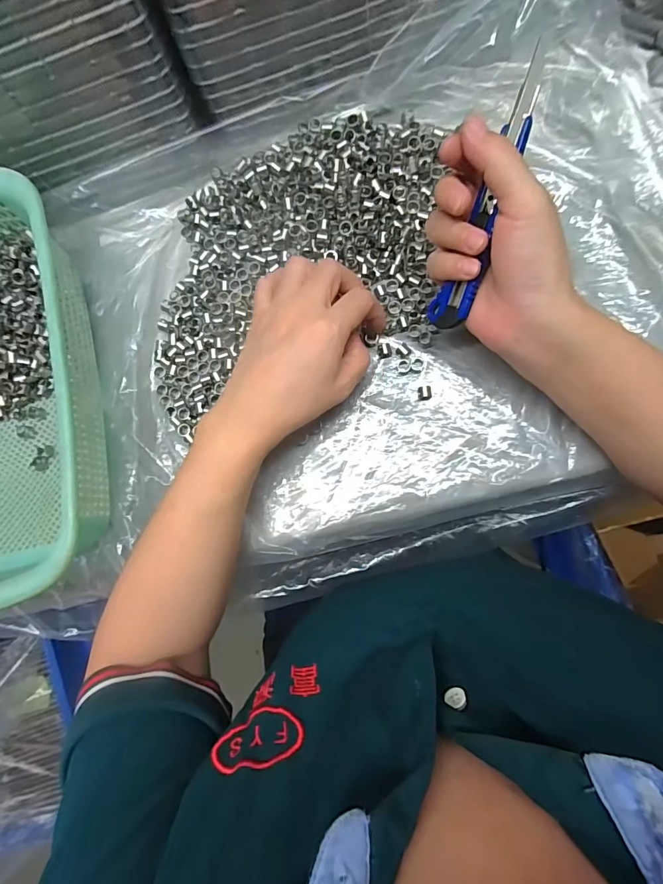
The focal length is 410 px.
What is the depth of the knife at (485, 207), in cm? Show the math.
Edges: (544, 56), (434, 327)
Real size across the line of sight ≈ 16.9 cm
Apparent size = √((544 - 434)² + (327 - 56)²) = 292 px
Distance = focal length × real size / apparent size = 410 × 16.9 / 292 = 23.7 cm
